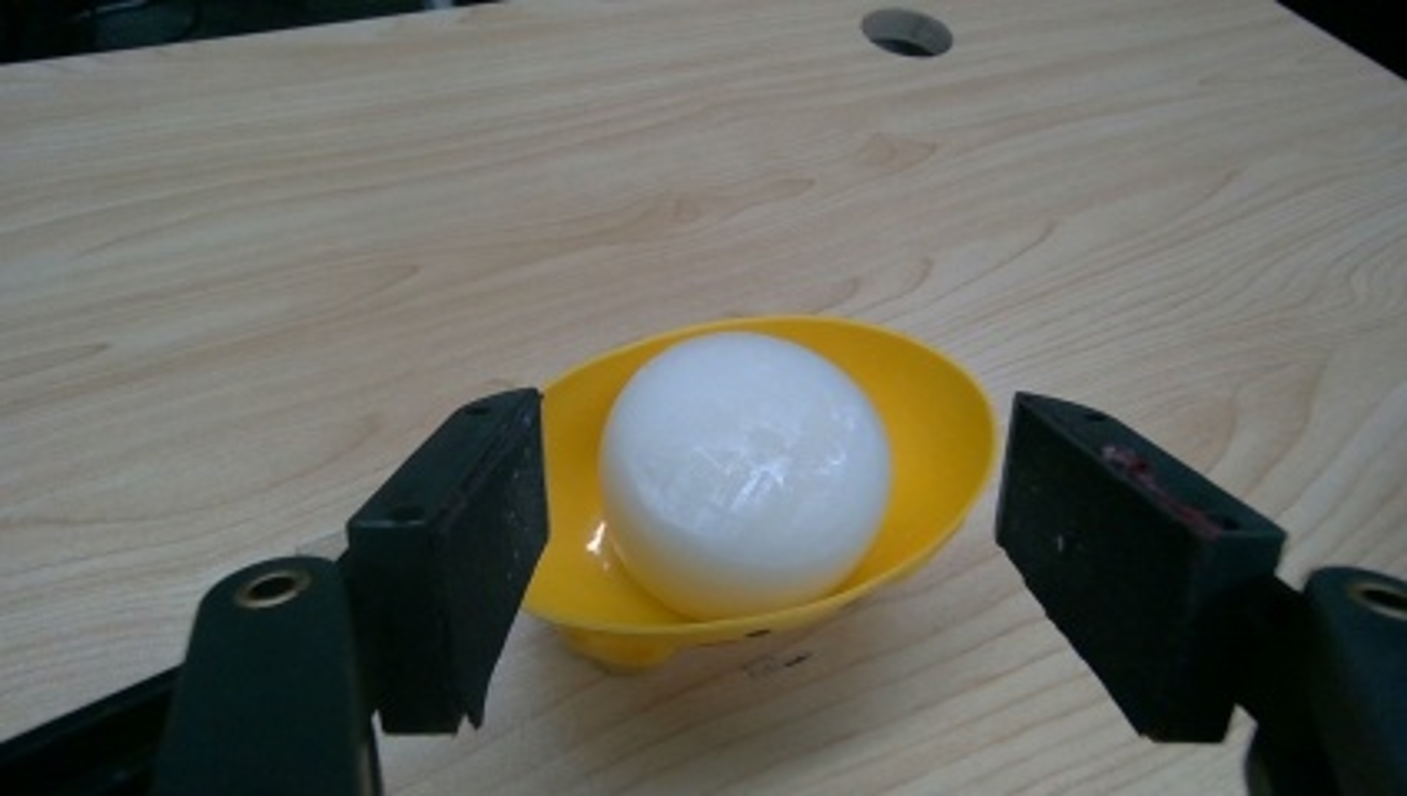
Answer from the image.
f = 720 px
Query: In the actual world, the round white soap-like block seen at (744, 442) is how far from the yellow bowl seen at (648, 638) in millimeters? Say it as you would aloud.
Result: Forty-four millimetres.
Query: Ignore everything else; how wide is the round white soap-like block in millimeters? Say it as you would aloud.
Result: Sixty-two millimetres.
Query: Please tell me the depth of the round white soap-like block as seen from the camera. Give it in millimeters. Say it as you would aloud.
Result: One hundred fifty-two millimetres.
